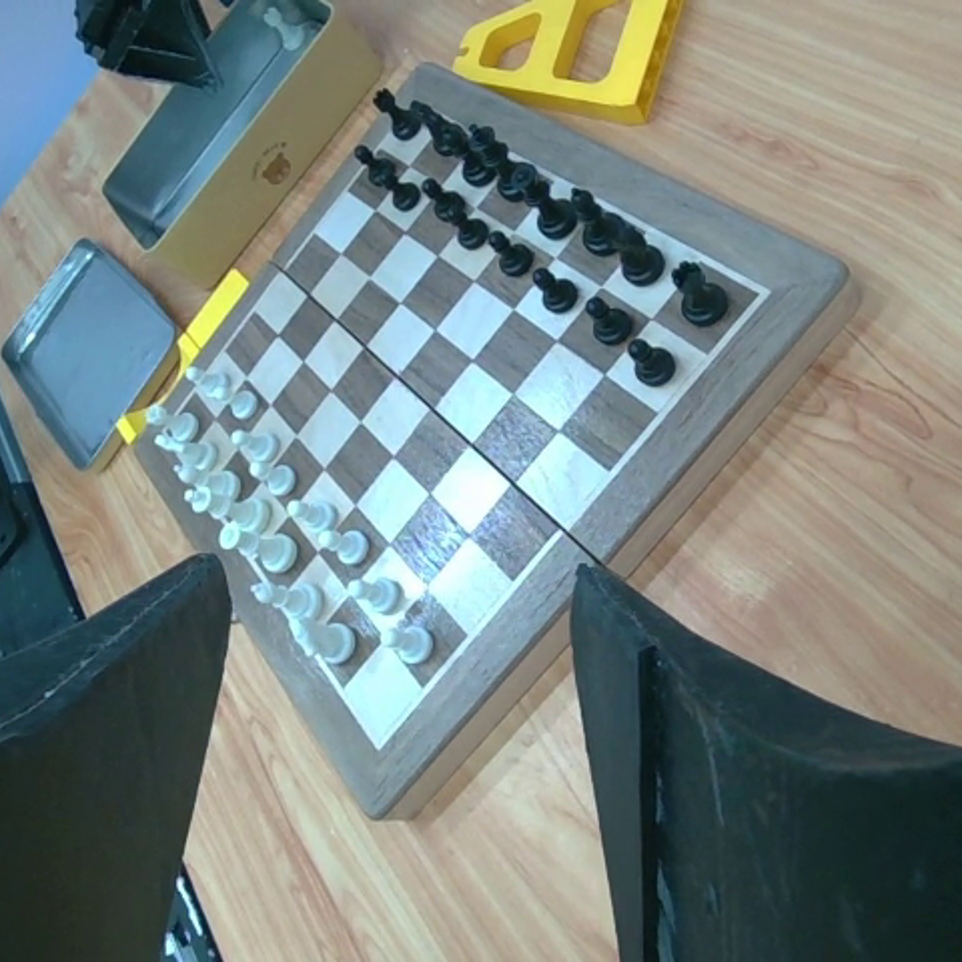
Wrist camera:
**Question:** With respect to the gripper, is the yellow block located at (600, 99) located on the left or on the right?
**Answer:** Right, I think.

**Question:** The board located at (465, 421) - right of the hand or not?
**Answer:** yes

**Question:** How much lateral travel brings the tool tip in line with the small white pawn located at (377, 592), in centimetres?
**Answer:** 1.8 centimetres to the left, more or less.

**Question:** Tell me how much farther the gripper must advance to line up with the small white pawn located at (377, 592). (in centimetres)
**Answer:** Close to 12.4 centimetres.

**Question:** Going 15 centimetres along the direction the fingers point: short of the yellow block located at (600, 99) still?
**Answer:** yes

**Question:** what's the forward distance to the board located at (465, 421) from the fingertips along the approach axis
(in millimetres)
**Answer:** I'd say 186 millimetres.

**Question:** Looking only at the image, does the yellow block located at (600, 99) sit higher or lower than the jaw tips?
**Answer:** In the image, the yellow block located at (600, 99) appears higher than the jaw tips.

